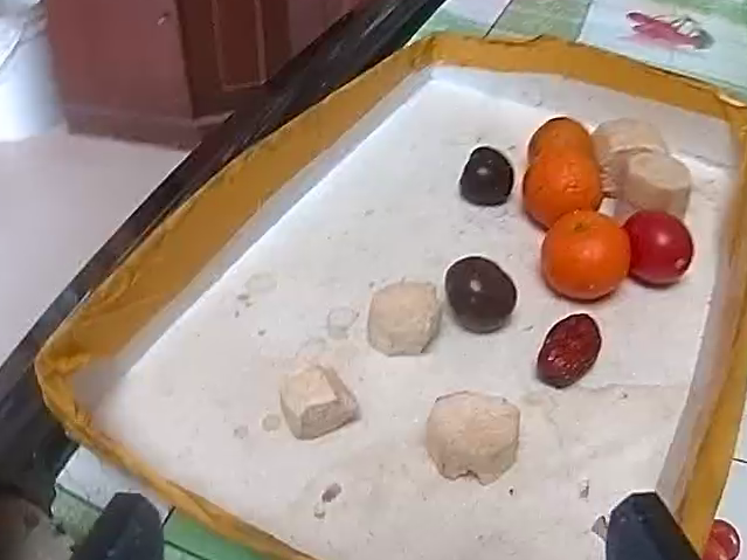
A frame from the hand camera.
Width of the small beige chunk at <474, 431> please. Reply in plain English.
Something like 2.7 centimeters.

